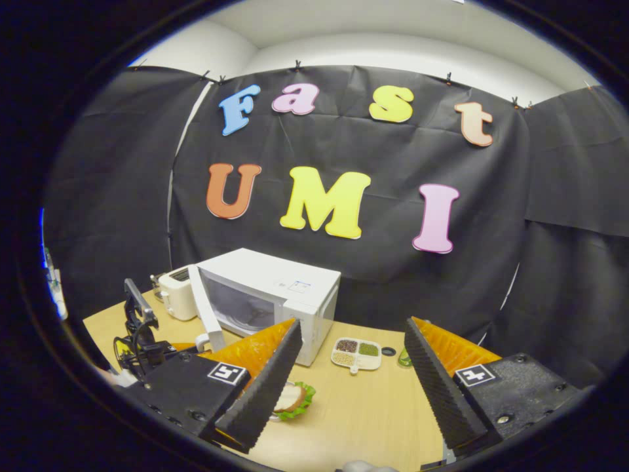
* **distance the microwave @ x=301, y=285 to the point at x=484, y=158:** 0.919 meters
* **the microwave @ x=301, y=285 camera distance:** 0.583 meters
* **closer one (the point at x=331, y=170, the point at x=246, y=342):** the point at x=246, y=342
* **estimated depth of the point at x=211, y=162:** 0.988 meters
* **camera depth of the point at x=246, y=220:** 0.977 meters
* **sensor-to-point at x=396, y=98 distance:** 0.708 meters
